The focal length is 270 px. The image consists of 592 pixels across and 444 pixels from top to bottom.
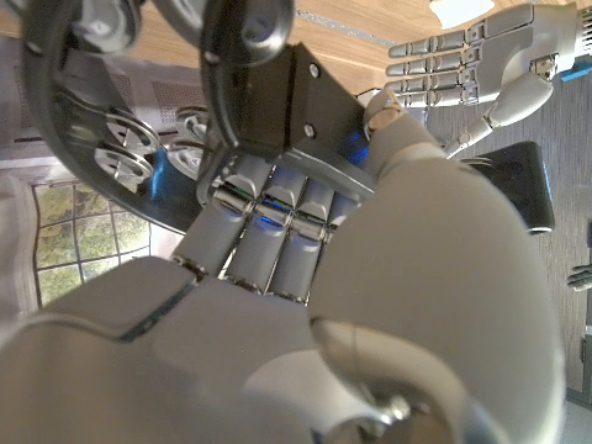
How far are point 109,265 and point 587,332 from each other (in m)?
2.36

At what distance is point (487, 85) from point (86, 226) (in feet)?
2.06

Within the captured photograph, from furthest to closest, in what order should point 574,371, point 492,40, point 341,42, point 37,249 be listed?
point 574,371
point 341,42
point 37,249
point 492,40

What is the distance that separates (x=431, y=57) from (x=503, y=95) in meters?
0.10

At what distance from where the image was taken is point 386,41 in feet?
1.91

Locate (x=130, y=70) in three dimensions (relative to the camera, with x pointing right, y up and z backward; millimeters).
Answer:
(-324, 273, -563)

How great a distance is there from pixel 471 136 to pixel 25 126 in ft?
2.25

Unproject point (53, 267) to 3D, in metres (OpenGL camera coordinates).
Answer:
(-0.382, -0.067, -0.450)

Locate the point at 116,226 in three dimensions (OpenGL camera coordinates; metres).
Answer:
(-0.312, -0.008, -0.494)

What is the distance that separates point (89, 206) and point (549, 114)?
7.241 feet

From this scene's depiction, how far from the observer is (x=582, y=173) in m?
1.48

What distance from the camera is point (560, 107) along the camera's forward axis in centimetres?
151.9

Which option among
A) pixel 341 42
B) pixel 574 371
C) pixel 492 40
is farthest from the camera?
pixel 574 371

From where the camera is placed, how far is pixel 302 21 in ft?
1.61

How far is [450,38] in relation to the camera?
0.34m

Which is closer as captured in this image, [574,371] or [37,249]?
[37,249]

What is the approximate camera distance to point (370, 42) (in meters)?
0.58

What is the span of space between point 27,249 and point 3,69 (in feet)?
0.91

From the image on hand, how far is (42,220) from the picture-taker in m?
0.47

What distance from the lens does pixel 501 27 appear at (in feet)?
1.03

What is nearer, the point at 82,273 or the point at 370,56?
the point at 82,273

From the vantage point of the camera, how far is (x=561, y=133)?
60.34 inches

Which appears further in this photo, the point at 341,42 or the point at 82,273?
the point at 341,42
